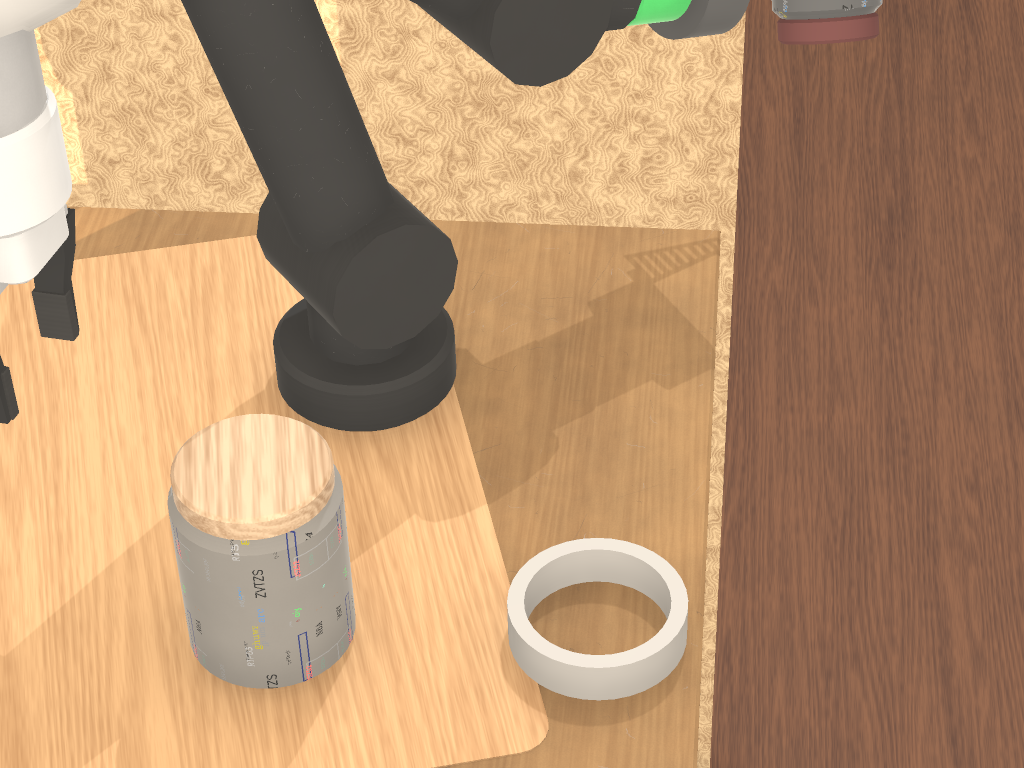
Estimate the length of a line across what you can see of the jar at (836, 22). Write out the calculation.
Physical size ≈ 6.0 cm
Edge pixels: (777, 22), (878, 22)
Apparent size = 878 − 777 = 101 px
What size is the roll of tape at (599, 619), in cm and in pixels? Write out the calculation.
Physical size ≈ 9.2 cm
Edge pixels: (508, 619), (687, 619)
Apparent size = 687 − 508 = 179 px
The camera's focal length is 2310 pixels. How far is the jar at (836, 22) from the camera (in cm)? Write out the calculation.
Depth = focal length × physical size / apparent size = 2310 × 6.0 / 101 = 137.2 cm
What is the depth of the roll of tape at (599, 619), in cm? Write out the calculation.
Depth = focal length × physical size / apparent size = 2310 × 9.2 / 179 = 118.7 cm
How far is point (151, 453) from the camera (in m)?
1.323
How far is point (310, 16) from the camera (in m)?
1.171
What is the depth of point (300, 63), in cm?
117.4
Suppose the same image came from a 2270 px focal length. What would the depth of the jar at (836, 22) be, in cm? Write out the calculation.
Depth = focal length × physical size / apparent size = 2270 × 6.0 / 101 = 134.9 cm
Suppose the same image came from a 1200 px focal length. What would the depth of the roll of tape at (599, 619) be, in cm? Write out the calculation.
Depth = focal length × physical size / apparent size = 1200 × 9.2 / 179 = 61.7 cm
